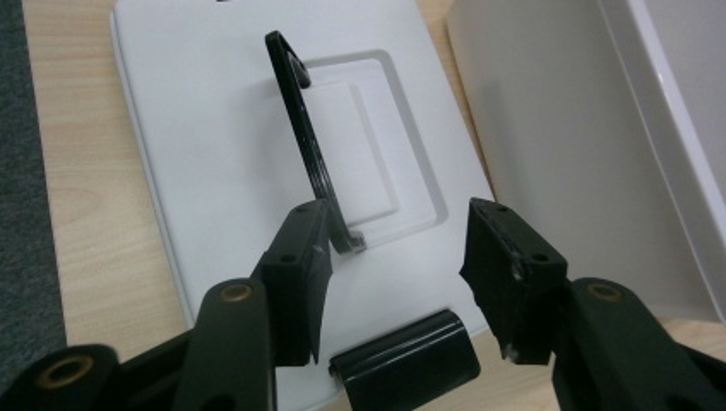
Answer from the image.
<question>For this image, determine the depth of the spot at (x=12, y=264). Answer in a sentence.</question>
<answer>The spot at (x=12, y=264) appears at a camera distance of 727 millimetres.</answer>
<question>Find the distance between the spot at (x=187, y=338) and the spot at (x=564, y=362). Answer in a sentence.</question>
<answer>Going straight from the spot at (x=187, y=338) to the spot at (x=564, y=362) covers 70 millimetres.</answer>
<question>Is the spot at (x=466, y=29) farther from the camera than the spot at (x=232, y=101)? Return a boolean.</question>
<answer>true</answer>
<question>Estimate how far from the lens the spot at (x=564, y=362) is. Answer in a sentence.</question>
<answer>The z-distance from the camera to the spot at (x=564, y=362) is 70 millimetres.</answer>
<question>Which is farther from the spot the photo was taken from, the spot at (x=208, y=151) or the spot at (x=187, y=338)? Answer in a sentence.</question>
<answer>Between the spot at (x=208, y=151) and the spot at (x=187, y=338), the greater distance from the camera belongs to the spot at (x=208, y=151).</answer>
